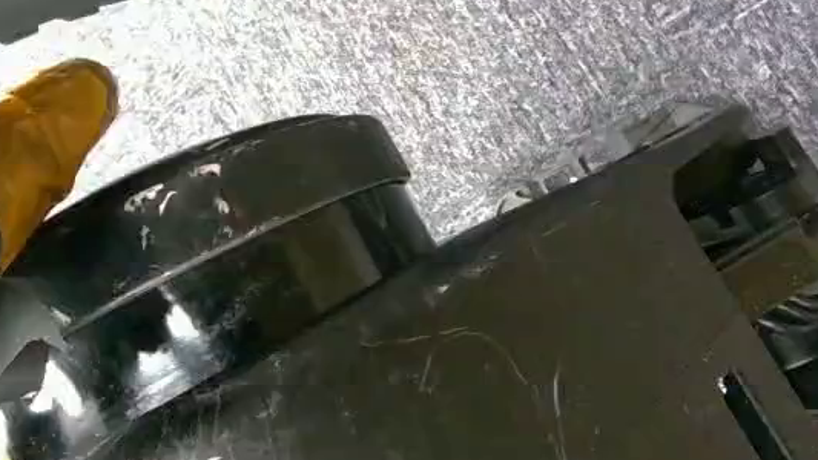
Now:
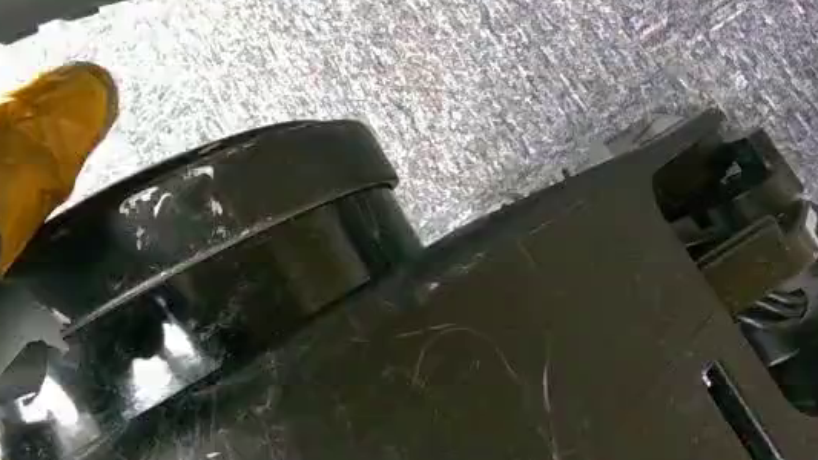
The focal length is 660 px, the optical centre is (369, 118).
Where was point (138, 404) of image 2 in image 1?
[142, 403]
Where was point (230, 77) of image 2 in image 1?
[245, 58]
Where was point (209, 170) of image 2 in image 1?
[216, 168]
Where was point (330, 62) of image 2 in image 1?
[345, 44]
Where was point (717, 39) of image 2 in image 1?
[741, 27]
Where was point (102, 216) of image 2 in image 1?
[105, 214]
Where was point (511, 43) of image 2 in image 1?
[530, 29]
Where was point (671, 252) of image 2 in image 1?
[690, 255]
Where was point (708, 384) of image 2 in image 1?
[723, 391]
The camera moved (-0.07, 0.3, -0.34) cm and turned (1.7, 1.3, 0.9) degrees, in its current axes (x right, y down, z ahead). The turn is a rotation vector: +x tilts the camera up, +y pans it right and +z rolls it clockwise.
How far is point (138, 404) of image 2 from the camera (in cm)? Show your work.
Same point in image 1: (142, 403)
Lens distortion: small
With the camera's turn undone = (142, 403) rotated by (-1.7, -1.3, -0.9) degrees = (127, 433)
Parallax in y = 433 - 404 = 29 px
Pixels from centre = 433 - 118 = 315 px
Depth = (focal length × move down - pixels from centre × move ahead) / parallax = (660 × 0.3 - 315 × (-0.34)) / 29 = (198 - (-107.1)) / 29 = 305.1 / 29 = 10.5 cm
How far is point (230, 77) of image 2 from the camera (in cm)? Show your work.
Same point in image 1: (245, 58)
Lens distortion: small
With the camera's turn undone = (245, 58) rotated by (-1.7, -1.3, -0.9) degrees = (229, 80)
Parallax in y = 80 - 77 = 3 px, too small to triangulate
Estimated depth ≈ 73.7 cm
